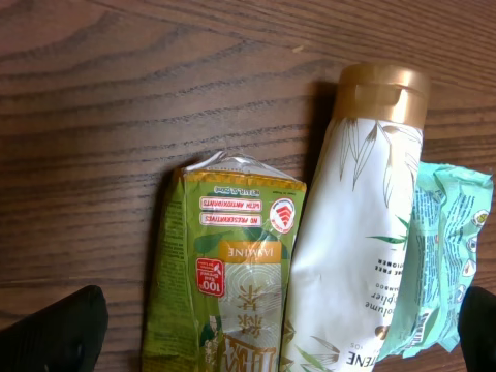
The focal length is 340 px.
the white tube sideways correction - 40 millimeters right
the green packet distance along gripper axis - 32 millimeters
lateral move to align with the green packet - 18 millimeters left
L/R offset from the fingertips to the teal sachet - 106 millimeters right
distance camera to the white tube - 162 millimeters
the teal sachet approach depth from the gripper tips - 96 millimeters
